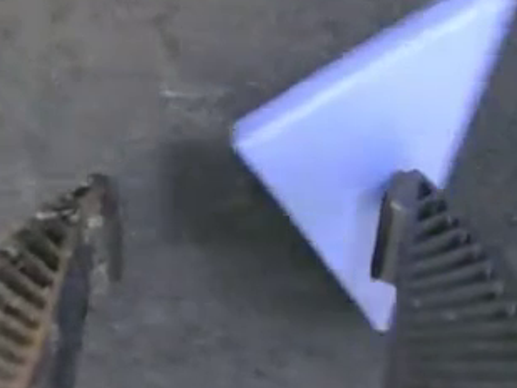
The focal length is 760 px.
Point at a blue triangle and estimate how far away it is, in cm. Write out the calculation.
Pixel: (392, 107)
Edges: (292, 89), (455, 155)
Span in pixels = √((455 − 292)² + (155 − 89)²) = 176 px
True span ≈ 2.9 cm
Distance = focal length × true span / span in pixels = 760 × 2.9 / 176 = 12.5 cm
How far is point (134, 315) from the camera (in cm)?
14.6
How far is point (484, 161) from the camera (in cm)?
13.0
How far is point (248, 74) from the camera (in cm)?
12.5
